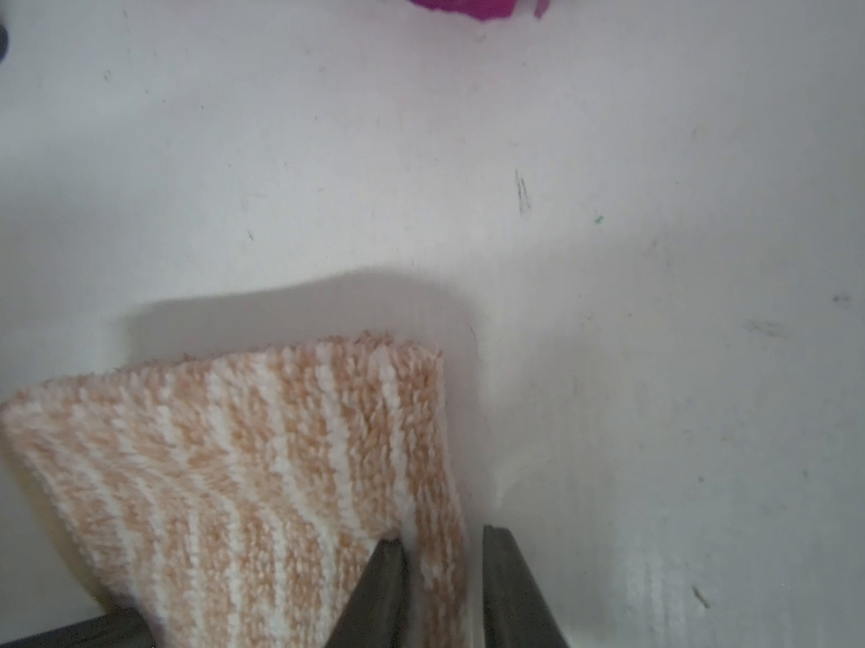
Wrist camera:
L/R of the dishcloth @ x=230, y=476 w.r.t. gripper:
left
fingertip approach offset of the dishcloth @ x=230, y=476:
1 cm
